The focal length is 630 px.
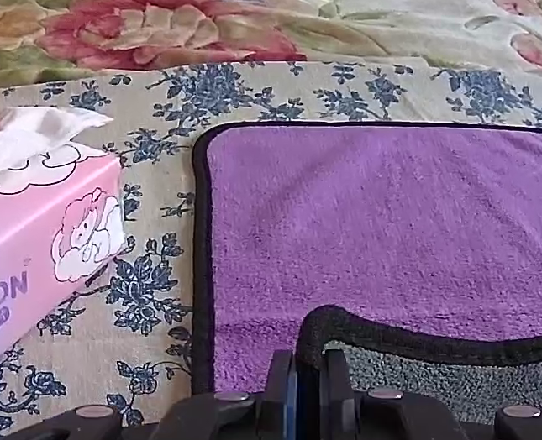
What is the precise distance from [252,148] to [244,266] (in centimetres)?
11.6

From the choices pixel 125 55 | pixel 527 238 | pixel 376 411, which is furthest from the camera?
pixel 125 55

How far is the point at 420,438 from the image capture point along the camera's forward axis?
85 millimetres

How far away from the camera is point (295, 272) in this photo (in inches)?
11.40

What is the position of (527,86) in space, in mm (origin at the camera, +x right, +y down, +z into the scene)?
(224, -118, 509)

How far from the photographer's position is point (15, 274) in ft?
0.746

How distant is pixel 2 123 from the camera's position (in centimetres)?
24.0

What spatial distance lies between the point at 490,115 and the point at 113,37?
374 millimetres

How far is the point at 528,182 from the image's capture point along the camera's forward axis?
1.228ft

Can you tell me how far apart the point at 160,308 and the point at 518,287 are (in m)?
0.169

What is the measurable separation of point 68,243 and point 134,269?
0.047 m

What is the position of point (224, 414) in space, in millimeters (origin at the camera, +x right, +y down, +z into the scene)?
(-8, 31, 97)

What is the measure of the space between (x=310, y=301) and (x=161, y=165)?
5.77 inches

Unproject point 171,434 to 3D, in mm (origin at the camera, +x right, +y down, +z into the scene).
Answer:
(-15, 31, 88)

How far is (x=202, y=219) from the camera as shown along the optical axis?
32.0cm

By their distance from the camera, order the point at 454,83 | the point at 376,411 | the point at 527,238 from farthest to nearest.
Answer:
the point at 454,83, the point at 527,238, the point at 376,411

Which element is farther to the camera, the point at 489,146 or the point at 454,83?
the point at 454,83

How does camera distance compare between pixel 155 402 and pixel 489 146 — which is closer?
pixel 155 402

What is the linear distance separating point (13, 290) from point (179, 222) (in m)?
0.111

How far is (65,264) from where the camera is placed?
0.252m

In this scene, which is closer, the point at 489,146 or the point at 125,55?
the point at 489,146

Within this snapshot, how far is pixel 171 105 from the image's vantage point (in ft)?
1.451

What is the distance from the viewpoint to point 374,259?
0.989 ft
